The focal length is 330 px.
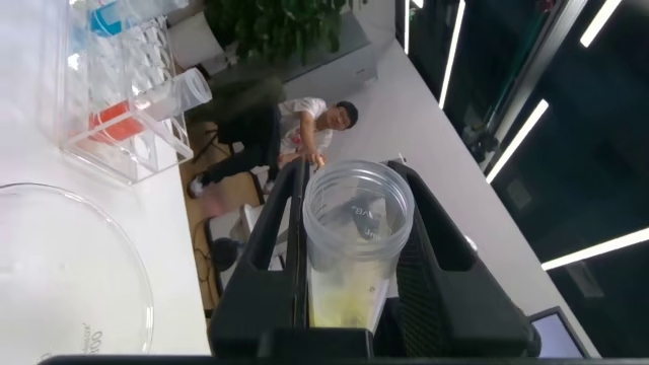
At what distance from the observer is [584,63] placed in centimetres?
337.7

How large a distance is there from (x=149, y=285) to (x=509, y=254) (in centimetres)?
326.6

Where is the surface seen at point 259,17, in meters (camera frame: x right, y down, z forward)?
(-0.496, -1.326, 2.578)

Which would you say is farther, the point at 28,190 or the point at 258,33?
the point at 258,33

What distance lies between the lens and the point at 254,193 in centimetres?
343.9

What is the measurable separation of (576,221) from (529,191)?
2.339 feet

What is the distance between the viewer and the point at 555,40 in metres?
3.312

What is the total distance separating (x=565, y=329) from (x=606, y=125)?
231.2 cm

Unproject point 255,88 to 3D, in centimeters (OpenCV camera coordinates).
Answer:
(-46.6, -67.7, 228.6)

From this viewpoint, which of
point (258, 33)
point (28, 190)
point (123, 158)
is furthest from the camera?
point (258, 33)

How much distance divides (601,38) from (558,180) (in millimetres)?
1721

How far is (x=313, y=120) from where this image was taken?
2.252m

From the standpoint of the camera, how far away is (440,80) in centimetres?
504.9

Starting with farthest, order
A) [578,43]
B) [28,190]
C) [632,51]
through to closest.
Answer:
[578,43]
[632,51]
[28,190]

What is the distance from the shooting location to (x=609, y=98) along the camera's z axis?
3.266m

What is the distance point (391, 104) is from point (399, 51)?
799 millimetres

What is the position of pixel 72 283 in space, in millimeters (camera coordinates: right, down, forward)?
(-174, 68, 227)

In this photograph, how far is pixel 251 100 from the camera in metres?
2.294

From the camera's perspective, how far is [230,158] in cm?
217.5

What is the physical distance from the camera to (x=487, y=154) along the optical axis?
4.716 meters

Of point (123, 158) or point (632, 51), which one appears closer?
point (123, 158)

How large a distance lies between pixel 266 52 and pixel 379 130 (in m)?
1.486
